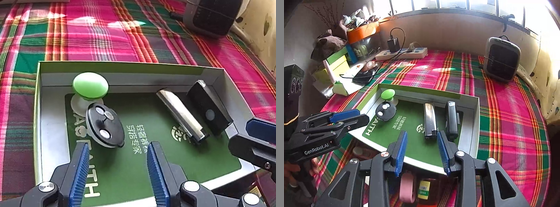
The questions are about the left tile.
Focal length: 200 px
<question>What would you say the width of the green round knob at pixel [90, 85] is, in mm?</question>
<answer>Around 34 mm across.</answer>
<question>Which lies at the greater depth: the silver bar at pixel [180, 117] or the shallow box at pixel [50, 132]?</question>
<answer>It would be the silver bar.</answer>
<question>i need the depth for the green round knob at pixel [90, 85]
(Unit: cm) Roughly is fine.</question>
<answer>About 19 cm from the camera.</answer>
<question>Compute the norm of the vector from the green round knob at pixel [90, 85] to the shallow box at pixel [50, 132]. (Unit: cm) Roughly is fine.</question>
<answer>My estimate is 6 cm.</answer>
